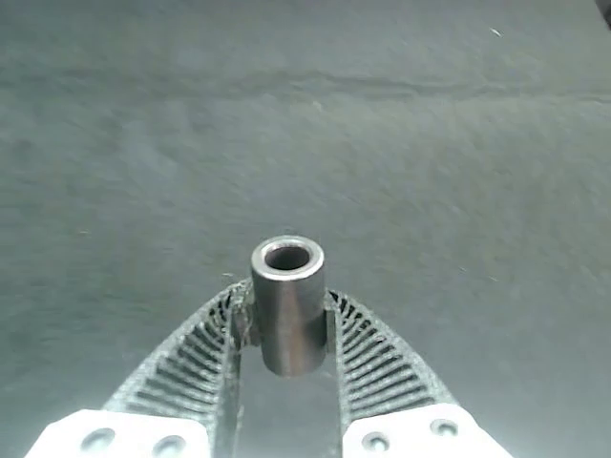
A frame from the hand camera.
What distance separates the sleeve at (286, 285) from the spot at (492, 427)?
About 15 centimetres, straight-line.
Does the camera see the sleeve at (286, 285) at a greater distance than the spot at (350, 29)? (yes/no)
No
The spot at (492, 427) — depth?
Maybe 20 centimetres.
So how far away from us is the spot at (491, 110) in this picture?
Roughly 29 centimetres.
How far is the spot at (80, 74) from where the picture was taken?
About 18 centimetres from the camera.
